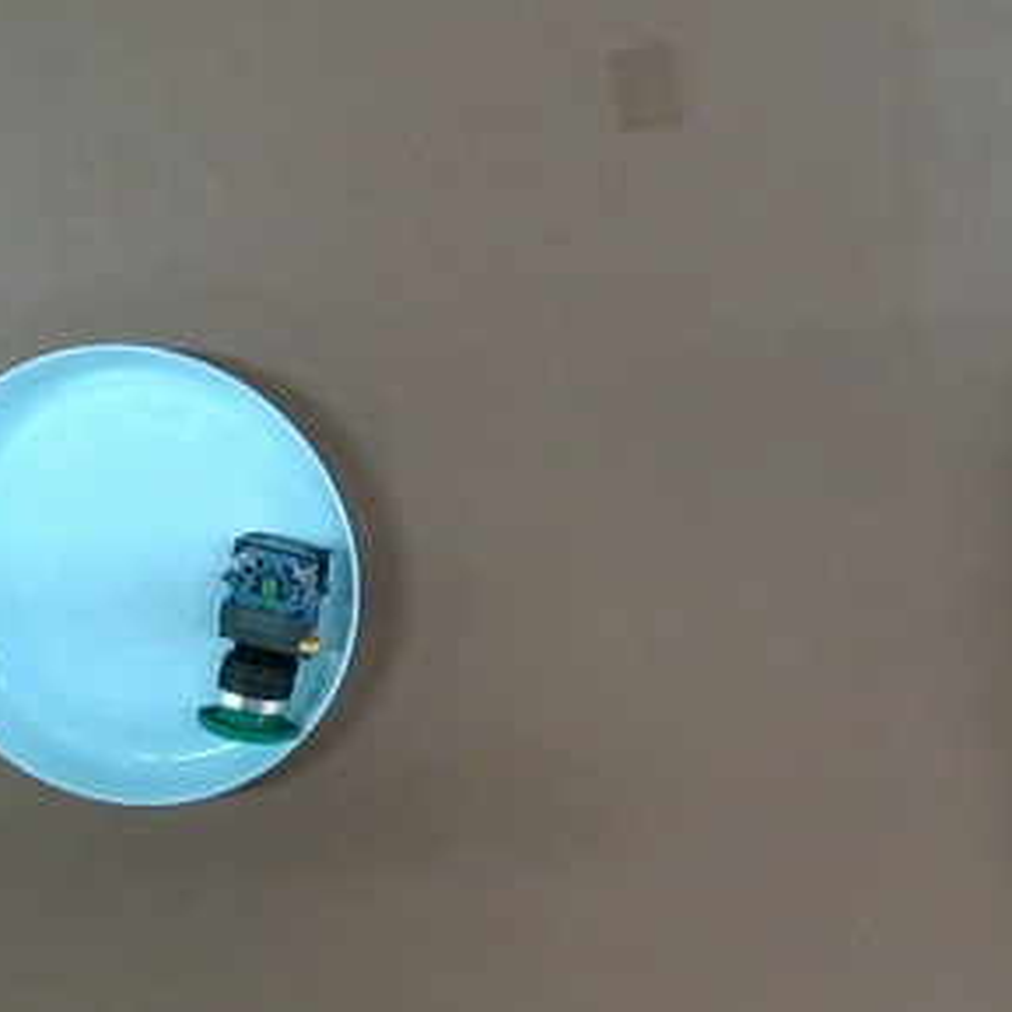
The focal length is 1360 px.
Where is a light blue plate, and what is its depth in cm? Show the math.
Position in the image: (82, 502)
Edge pixels: (131, 348), (131, 803)
Size in the image = 803 - 348 = 455 px
Actual size ≈ 18.4 cm
Depth = focal length × actual size / size in the image = 1360 × 18.4 / 455 = 55.0 cm
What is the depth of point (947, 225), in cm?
50.8
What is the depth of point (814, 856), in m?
0.556
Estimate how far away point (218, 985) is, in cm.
58.3
